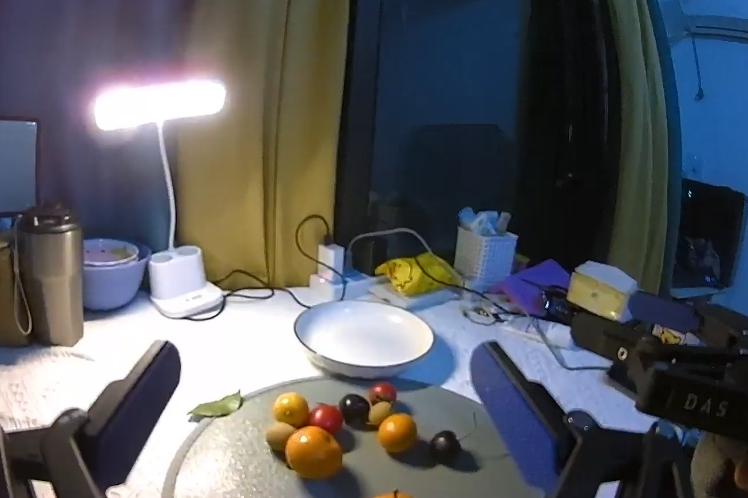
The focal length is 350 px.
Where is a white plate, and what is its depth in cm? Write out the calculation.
Location: (348, 337)
Edge pixels: (294, 331), (430, 347)
Size in pixels = sqrt((430 - 294)^2 + (347 - 331)^2) = 137 px
Physical size ≈ 17.2 cm
Depth = focal length * physical size / size in pixels = 350 * 17.2 / 137 = 43.9 cm
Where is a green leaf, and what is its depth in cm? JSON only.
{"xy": [228, 405], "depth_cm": 30.5}
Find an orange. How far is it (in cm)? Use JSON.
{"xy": [313, 453], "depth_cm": 21.9}
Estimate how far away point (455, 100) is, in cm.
77.2
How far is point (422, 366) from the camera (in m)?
0.40
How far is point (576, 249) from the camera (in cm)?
95.8
